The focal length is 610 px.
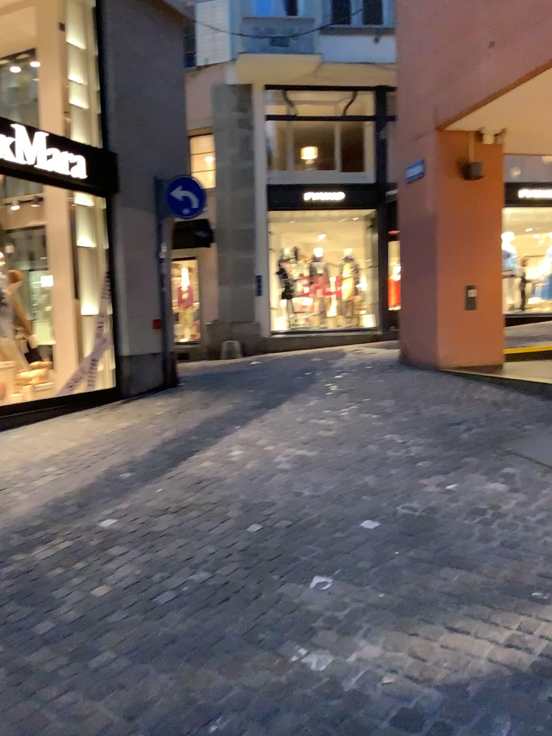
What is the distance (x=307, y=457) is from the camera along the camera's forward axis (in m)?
4.47

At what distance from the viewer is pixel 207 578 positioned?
273 centimetres

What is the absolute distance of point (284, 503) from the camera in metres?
3.57

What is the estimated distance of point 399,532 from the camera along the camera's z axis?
301 cm

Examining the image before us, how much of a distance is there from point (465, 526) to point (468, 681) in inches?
47.5

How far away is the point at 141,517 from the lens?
357 cm

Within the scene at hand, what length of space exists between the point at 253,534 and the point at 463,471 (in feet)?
4.83

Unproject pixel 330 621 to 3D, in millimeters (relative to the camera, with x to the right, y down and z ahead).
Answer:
(209, 975, 2275)

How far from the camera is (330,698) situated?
1.85m

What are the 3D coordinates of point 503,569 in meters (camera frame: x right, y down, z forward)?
(0.95, 0.87, 2.52)

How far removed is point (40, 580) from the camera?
9.47 feet

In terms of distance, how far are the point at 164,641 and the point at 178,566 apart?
2.04 ft

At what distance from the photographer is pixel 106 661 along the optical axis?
218cm

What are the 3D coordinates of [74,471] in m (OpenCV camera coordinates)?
(-1.52, 0.85, 4.64)

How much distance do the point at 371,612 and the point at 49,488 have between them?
2.78m

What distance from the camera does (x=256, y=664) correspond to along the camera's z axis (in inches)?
81.4
